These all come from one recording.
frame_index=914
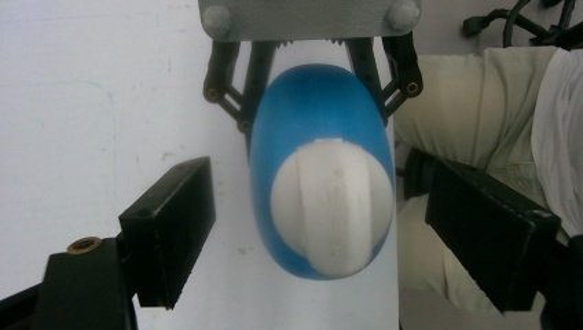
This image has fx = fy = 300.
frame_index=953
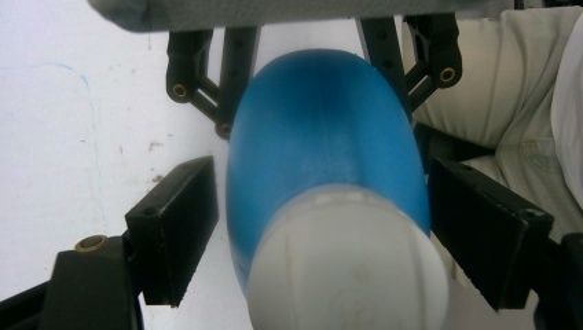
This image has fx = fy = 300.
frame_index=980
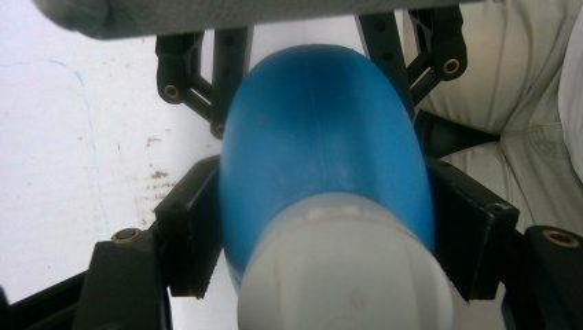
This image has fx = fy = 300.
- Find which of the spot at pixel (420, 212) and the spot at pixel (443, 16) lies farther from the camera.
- the spot at pixel (443, 16)
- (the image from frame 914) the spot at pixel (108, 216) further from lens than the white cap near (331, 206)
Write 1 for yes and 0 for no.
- 1
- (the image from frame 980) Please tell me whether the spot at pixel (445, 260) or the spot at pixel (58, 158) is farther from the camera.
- the spot at pixel (58, 158)
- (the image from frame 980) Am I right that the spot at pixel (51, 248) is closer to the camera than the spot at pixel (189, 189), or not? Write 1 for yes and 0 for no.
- 0
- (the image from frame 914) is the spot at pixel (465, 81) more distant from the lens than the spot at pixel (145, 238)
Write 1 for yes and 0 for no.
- 1
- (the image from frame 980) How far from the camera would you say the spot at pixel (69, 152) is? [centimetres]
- roughly 28.9 centimetres
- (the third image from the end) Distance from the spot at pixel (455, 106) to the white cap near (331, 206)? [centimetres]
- roughly 43.9 centimetres
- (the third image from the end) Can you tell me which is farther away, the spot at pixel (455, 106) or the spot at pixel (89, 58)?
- the spot at pixel (455, 106)
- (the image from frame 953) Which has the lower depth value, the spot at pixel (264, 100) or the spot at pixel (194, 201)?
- the spot at pixel (264, 100)
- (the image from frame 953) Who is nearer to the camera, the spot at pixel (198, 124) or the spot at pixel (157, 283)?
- the spot at pixel (157, 283)
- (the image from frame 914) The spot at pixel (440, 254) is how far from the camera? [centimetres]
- roughly 43.7 centimetres
